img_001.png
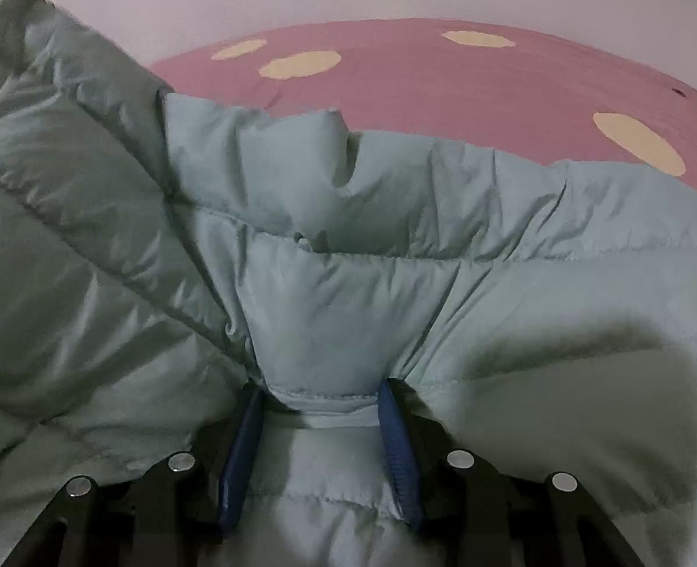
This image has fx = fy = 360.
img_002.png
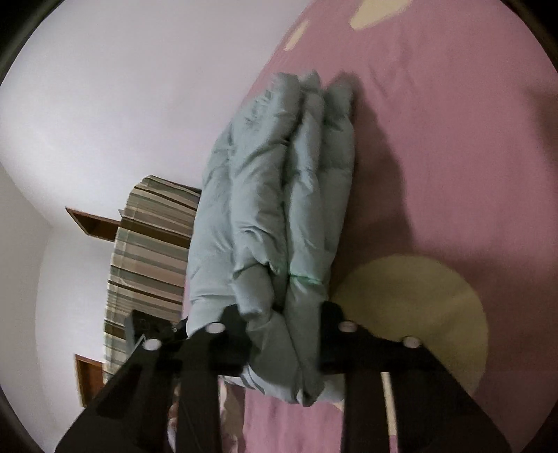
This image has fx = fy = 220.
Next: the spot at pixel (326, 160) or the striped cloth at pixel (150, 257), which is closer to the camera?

The spot at pixel (326, 160) is closer to the camera.

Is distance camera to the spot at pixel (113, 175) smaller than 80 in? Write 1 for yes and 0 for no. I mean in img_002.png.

1

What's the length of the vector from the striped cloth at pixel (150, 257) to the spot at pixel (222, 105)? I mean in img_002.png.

That's roughly 32.2 in.

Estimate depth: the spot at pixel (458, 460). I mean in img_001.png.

Depth: 2.8 in.

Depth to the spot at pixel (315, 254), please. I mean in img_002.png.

About 4.0 in from the camera.

